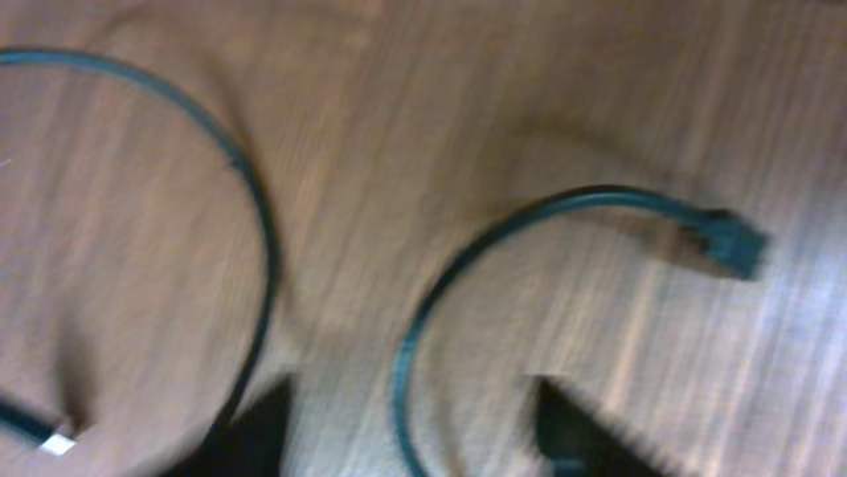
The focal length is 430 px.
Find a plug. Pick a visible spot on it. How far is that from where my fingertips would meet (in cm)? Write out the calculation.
Where the fingertips would meet: pixel (418, 395), depth ≈ 9.5 cm
Plug: pixel (733, 240), depth ≈ 12.9 cm
Ahead = object depth - fingertip depth = 12.9 - 9.5 = 3.4 cm
Right of the fingertips ≈ 9.5 cm
Down from the fingertips ≈ -3.4 cm
Distance = √(ahead² + right² + down²) = √(3.4² + 9.5² + (-3.4)²) = 10.6 cm
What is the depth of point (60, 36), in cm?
20.0
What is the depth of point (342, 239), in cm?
16.3
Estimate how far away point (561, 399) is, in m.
0.088
